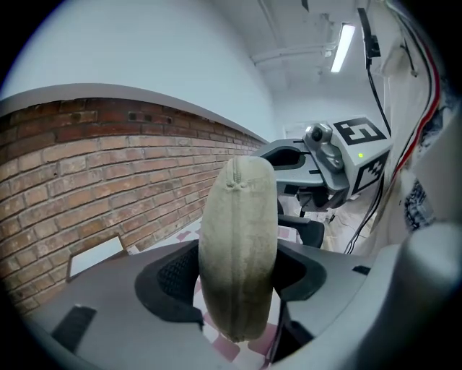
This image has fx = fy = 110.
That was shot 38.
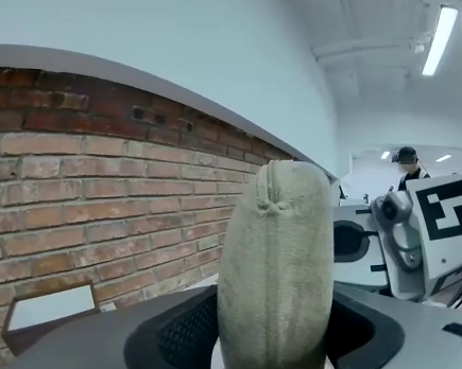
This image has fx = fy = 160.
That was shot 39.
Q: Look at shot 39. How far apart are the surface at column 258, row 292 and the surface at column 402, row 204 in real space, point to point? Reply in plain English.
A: Roughly 5.0 inches.
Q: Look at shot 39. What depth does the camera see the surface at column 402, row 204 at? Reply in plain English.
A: Maybe 3.2 inches.
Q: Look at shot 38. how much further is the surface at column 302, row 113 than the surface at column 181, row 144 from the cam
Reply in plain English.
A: The surface at column 302, row 113 sits 64.7 inches further back.
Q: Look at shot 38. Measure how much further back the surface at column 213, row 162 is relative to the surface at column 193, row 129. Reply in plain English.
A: 7.6 inches farther.
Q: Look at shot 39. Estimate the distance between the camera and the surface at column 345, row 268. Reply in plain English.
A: The camera is 4.0 inches from the surface at column 345, row 268.
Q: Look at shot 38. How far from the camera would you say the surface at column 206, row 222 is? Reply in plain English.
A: About 3.5 inches.
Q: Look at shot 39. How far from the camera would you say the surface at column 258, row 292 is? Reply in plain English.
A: About 2.8 inches from the camera.
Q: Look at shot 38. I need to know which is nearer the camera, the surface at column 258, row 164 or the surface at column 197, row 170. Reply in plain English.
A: The surface at column 258, row 164 is nearer the lens.
